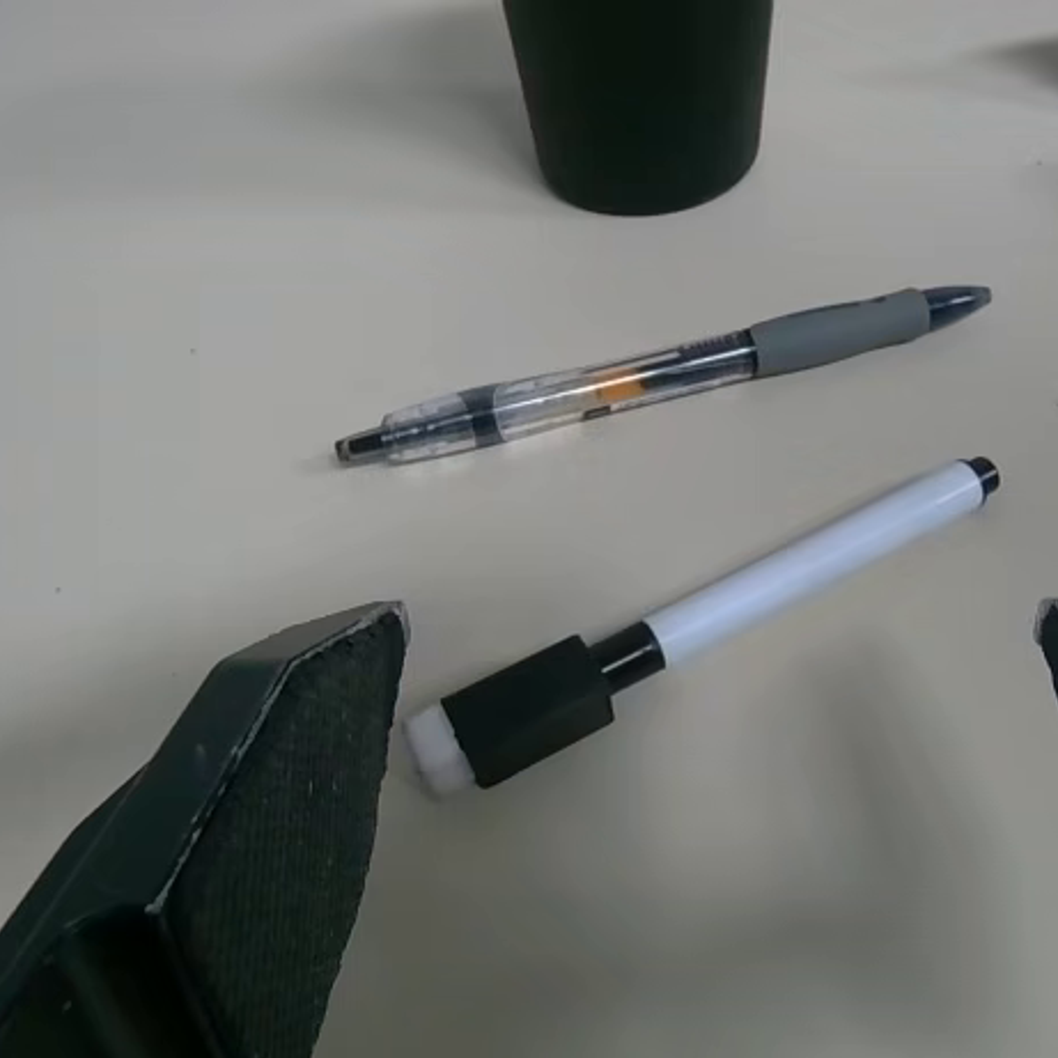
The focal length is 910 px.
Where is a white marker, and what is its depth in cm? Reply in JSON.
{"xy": [510, 721], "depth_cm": 13.6}
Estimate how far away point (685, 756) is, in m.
0.138
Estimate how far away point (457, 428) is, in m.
0.180
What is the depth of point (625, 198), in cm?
22.8
